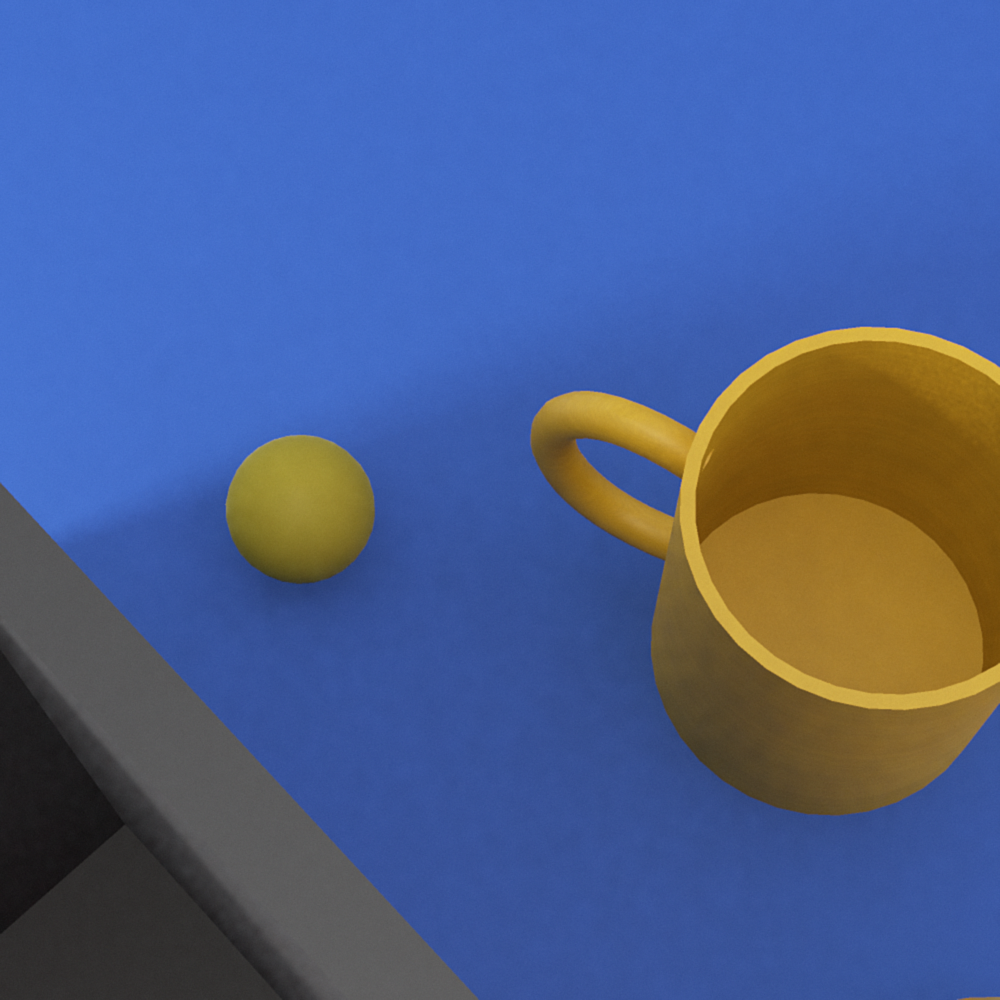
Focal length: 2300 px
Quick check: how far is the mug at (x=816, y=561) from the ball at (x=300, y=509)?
12.3 centimetres
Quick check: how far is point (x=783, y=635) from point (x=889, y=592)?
2.7 centimetres
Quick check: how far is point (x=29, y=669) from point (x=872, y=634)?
24.0 centimetres
